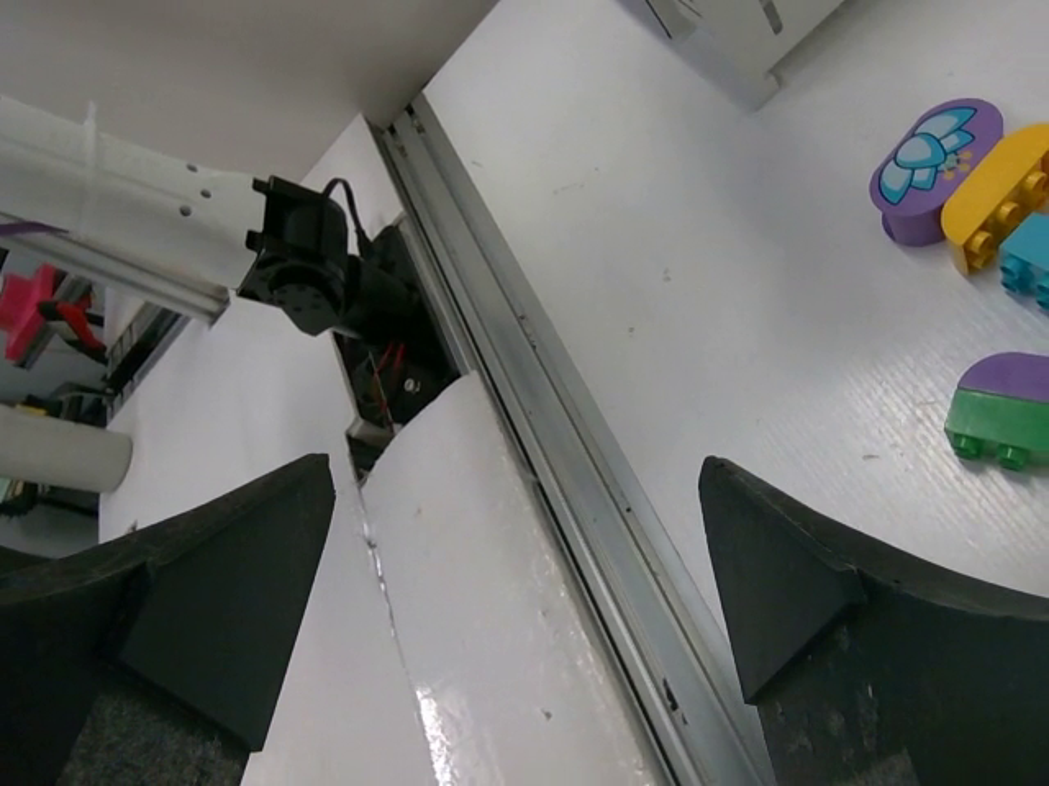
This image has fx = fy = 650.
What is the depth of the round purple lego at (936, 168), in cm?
30.7
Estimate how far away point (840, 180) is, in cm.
35.3
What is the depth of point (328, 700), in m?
0.48
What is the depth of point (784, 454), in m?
0.33
